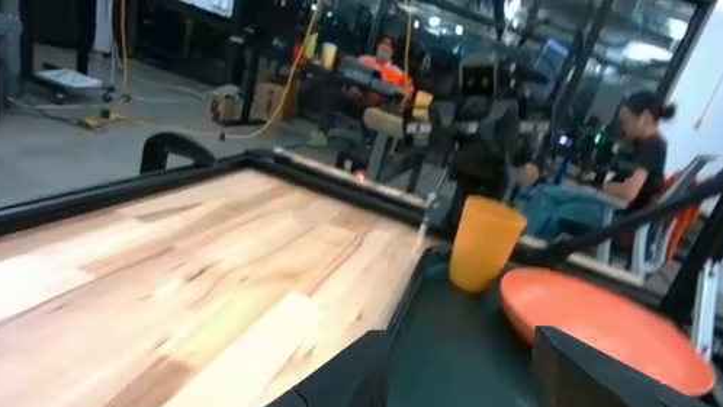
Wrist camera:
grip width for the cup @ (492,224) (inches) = 3
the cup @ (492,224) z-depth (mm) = 555
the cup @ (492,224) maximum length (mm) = 119
